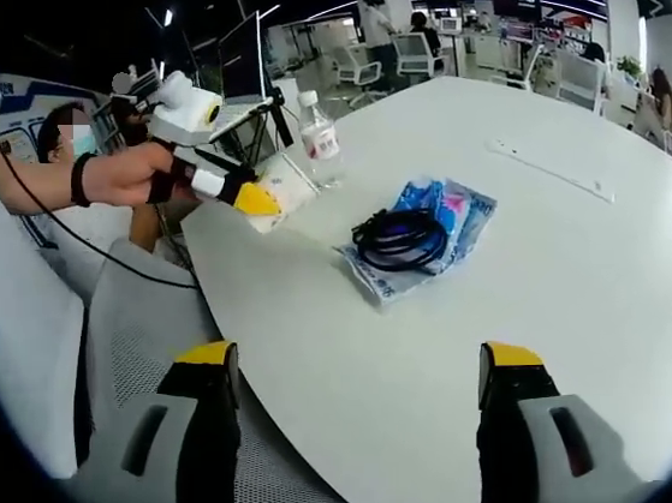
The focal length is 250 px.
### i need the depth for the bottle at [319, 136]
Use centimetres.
Close to 37.4 centimetres.

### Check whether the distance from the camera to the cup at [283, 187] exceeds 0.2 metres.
yep

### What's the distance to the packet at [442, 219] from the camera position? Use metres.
That's 0.297 metres.

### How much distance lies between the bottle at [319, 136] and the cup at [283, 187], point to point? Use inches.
Around 6.5 inches, point to point.

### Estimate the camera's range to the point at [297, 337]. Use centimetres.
The camera is 28.0 centimetres from the point at [297, 337].

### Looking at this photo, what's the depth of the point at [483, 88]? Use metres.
About 0.682 metres.

